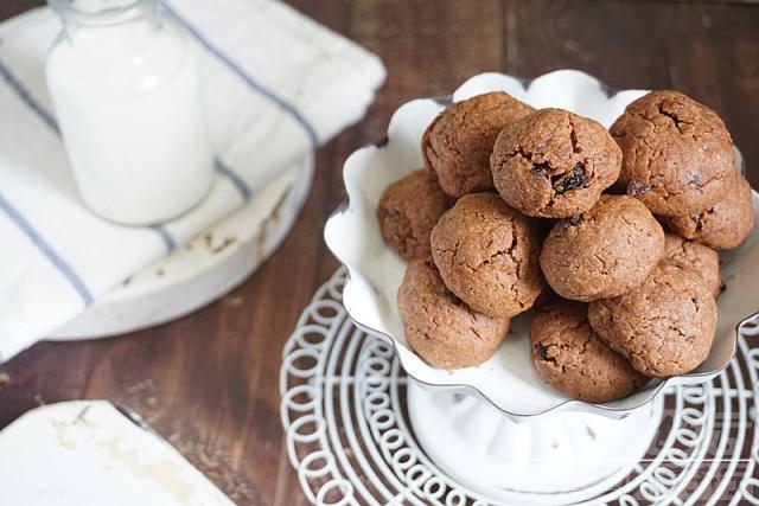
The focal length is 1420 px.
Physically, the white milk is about 8.9 cm in length.
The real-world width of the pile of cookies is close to 13.1 cm.
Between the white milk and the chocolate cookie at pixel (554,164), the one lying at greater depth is the white milk.
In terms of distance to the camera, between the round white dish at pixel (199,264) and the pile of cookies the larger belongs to the round white dish.
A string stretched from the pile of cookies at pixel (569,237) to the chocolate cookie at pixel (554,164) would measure 2.7 cm.
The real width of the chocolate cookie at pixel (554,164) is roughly 4.5 cm.
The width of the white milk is 6.1 cm.
